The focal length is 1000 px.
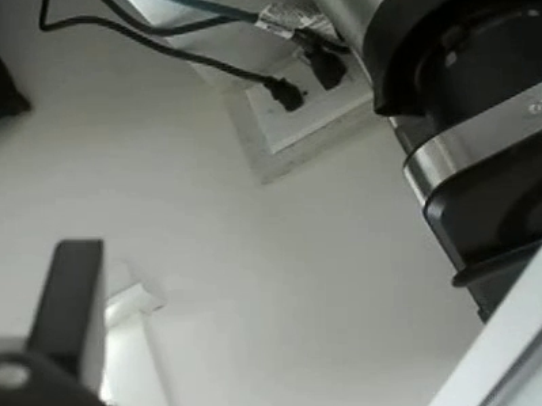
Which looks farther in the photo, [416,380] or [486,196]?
[416,380]

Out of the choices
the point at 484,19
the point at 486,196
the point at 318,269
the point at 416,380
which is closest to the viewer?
the point at 486,196

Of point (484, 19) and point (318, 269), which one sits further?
point (318, 269)

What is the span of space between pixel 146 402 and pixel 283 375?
129mm

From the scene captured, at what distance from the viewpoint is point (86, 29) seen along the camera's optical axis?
1.090 metres

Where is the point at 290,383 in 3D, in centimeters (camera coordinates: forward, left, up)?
(85.4, -1.4, -15.3)

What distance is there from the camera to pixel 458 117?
61.1cm

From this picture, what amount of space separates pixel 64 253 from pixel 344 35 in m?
0.577

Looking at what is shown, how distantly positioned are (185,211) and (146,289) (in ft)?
0.293

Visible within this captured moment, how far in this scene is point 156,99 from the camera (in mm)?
1019

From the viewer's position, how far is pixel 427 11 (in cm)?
62.1

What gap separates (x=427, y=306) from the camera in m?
0.839

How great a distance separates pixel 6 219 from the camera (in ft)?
3.405

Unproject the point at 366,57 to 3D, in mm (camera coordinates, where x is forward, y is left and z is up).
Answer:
(672, -62, 98)

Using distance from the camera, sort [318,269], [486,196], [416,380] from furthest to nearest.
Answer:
[318,269]
[416,380]
[486,196]

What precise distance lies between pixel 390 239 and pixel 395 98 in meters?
0.227

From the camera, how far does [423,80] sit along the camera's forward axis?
0.645 meters

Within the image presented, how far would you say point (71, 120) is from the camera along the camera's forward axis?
105.5cm

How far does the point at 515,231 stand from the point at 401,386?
0.844ft

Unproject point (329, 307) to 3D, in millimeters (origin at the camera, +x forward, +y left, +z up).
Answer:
(865, -48, -89)

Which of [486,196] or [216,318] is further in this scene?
[216,318]

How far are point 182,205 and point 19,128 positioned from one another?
244 millimetres

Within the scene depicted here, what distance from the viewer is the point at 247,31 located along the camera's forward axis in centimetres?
86.2
